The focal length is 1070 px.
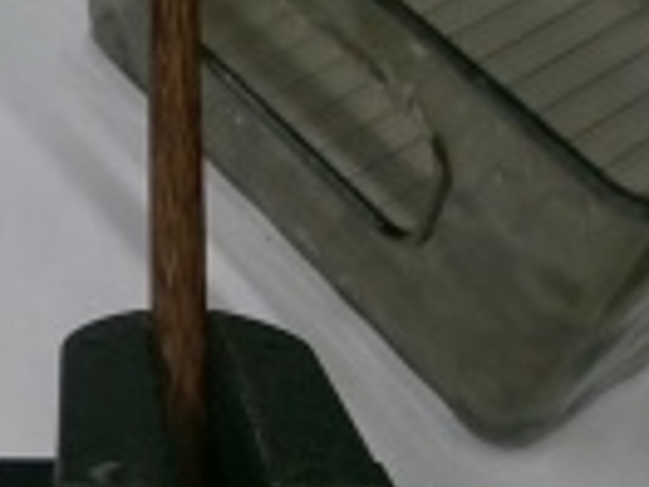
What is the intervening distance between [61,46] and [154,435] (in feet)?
0.690

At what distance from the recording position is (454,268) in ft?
0.649

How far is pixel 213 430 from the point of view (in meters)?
0.089

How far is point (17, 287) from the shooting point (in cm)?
22.6

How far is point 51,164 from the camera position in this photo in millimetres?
248

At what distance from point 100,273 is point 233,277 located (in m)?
0.029

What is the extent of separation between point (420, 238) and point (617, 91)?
0.330 feet

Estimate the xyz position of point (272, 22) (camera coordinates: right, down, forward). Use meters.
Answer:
(-0.011, -0.042, 0.208)

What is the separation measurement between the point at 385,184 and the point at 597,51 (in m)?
0.103

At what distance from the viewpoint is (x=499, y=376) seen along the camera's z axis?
20.5 cm

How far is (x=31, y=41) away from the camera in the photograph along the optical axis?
0.271 meters

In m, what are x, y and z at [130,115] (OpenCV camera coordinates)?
(-0.047, -0.031, 0.259)

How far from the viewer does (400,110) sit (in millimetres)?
193

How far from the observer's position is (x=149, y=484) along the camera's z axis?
71 millimetres

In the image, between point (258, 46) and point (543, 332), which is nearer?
point (543, 332)

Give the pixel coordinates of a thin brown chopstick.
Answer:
(169,76)
